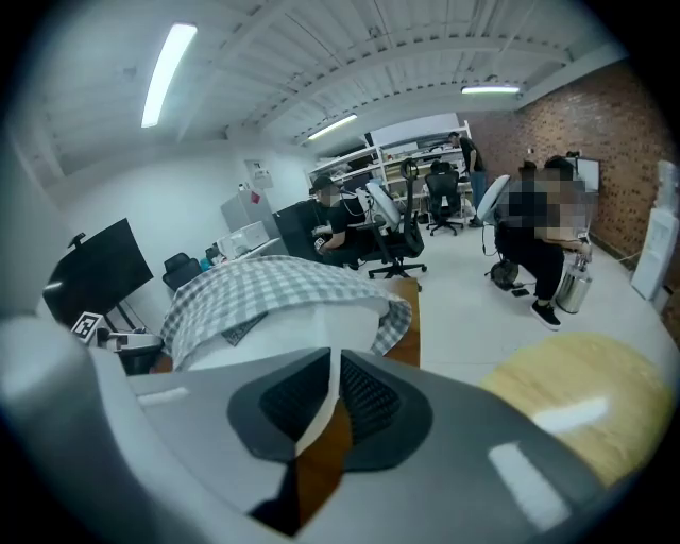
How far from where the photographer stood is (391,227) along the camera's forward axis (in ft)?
4.103

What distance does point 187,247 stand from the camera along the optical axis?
1.625 m

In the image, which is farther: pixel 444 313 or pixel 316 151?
pixel 316 151

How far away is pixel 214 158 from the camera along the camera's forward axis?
183.1 centimetres

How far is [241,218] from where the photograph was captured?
193.1 centimetres

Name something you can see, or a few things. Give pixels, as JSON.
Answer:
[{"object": "pillow", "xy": [286, 325]}, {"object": "checked hem", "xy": [265, 282]}]

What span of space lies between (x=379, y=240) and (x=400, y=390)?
1241 millimetres

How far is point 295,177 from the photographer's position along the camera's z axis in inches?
129.17

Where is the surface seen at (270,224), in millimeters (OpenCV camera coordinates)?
(-967, -621, 2241)

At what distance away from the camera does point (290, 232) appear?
68.90 inches

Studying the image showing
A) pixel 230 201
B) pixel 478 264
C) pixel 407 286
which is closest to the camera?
pixel 407 286

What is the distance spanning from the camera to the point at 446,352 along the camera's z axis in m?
0.808

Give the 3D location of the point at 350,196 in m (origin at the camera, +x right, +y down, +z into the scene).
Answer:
(0.109, -0.589, 1.281)

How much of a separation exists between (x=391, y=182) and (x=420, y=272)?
220.9 centimetres

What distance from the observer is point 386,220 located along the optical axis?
124.0 centimetres

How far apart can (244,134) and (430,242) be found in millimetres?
3603

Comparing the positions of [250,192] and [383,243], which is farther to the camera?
[250,192]

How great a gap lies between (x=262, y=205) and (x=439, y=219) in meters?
2.665
